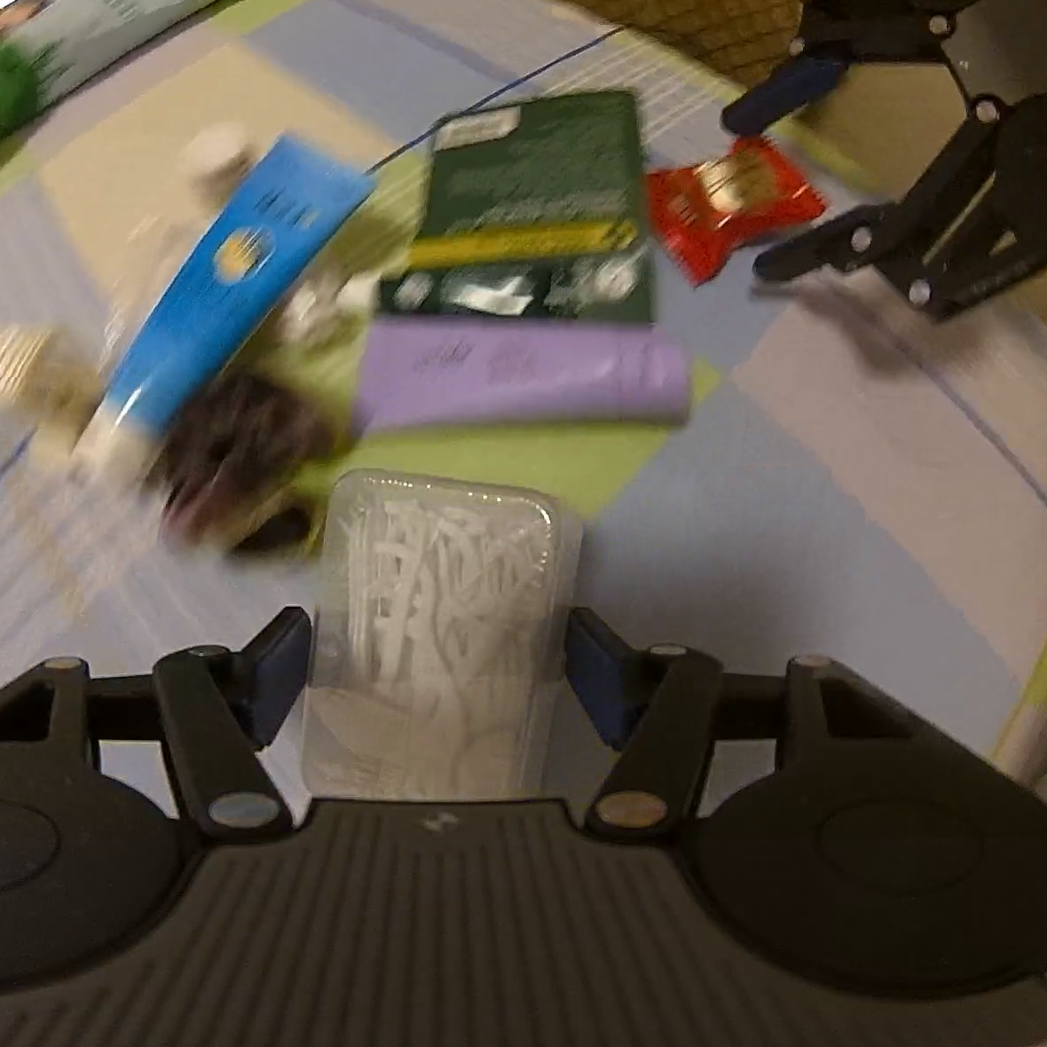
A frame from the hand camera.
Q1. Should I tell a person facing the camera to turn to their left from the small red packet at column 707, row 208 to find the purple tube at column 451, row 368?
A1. No

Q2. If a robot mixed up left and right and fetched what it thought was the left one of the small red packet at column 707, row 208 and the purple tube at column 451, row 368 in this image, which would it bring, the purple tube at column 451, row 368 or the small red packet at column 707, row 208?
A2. The small red packet

